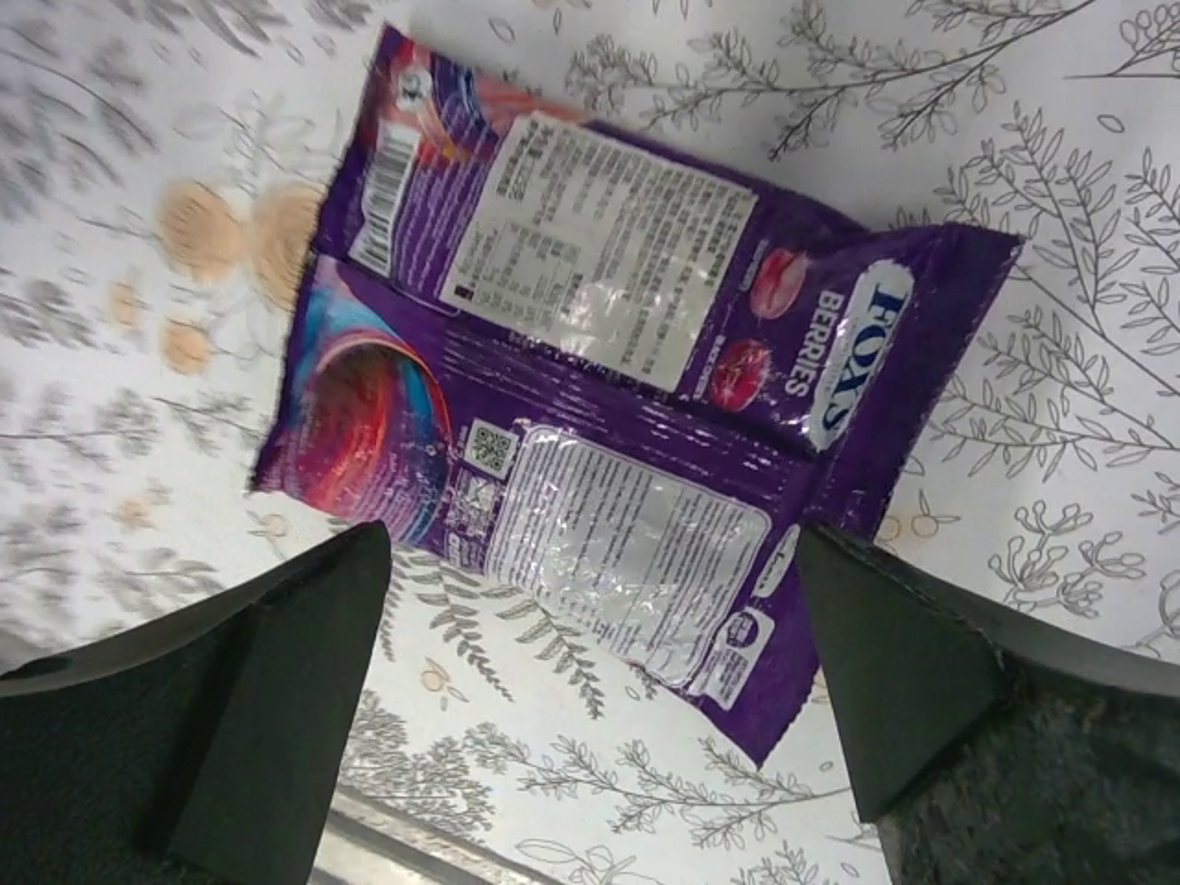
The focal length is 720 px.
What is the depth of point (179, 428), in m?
0.24
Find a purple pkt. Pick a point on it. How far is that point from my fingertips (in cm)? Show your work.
Where the fingertips would meet: pixel (593, 541), depth ≈ 14.9 cm
Purple pkt: pixel (694, 284), depth ≈ 16.0 cm
Ahead = object depth - fingertip depth = 16.0 - 14.9 = 1.1 cm
Right of the fingertips ≈ 2.2 cm
Down from the fingertips ≈ -5.5 cm
Straight-line distance = √(ahead² + right² + down²) = √(1.1² + 2.2² + (-5.5)²) = 6.0 cm
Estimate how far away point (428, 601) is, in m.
0.23
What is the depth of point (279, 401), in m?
0.20
